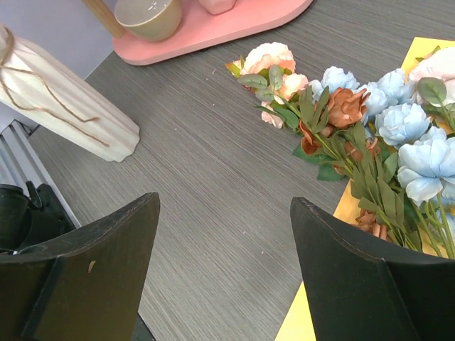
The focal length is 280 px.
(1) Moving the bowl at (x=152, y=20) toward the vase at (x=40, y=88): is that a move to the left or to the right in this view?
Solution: Left.
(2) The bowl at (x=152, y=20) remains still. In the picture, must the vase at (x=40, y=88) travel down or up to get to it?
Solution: Up.
